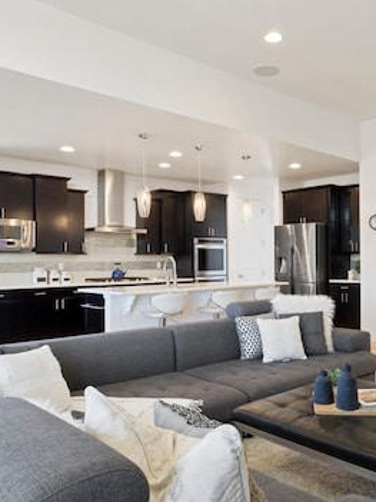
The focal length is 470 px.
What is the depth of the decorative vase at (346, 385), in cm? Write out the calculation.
Edge pixels: (345, 364), (353, 411)
Real span ≈ 24.5 cm
Apparent span = √((353 − 345)² + (411 − 364)²) = 48 px
Distance from the camera = focal length × real span ÷ apparent span = 470 × 24.5 ÷ 48 = 239.9 cm
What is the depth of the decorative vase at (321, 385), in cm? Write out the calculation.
Edge pixels: (323, 369), (323, 405)
Real span ≈ 18.9 cm
Apparent span = 405 − 369 = 36 px
Distance from the camera = focal length × real span ÷ apparent span = 470 × 18.9 ÷ 36 = 246.8 cm
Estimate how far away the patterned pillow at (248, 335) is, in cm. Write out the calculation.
Edge pixels: (245, 316), (252, 360)
Real span ≈ 35.2 cm
Apparent span = √((252 − 245)² + (360 − 316)²) = 45 px
Distance from the camera = focal length × real span ÷ apparent span = 470 × 35.2 ÷ 45 = 367.6 cm
